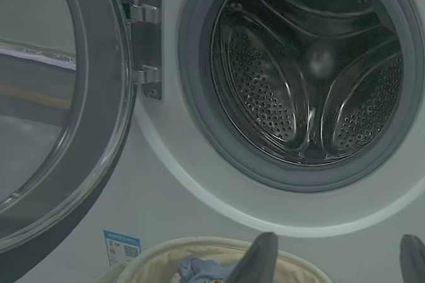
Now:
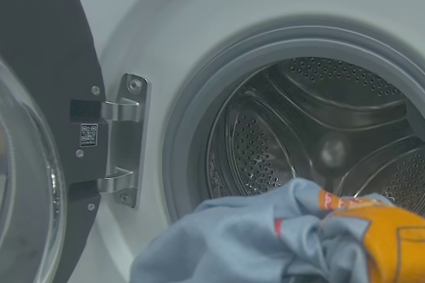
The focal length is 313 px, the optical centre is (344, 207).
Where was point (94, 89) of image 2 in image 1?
out of view
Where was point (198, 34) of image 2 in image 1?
out of view
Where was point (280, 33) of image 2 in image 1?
out of view
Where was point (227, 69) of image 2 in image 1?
out of view
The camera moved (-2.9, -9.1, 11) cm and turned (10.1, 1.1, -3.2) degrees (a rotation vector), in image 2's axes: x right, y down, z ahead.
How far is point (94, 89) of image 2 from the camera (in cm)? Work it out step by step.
Same point in image 1: out of view, so can't triangulate
Depth by eye ≈ 25.6 cm
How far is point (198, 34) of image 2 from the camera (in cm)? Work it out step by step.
Same point in image 1: out of view, so can't triangulate
Depth by eye ≈ 27.8 cm
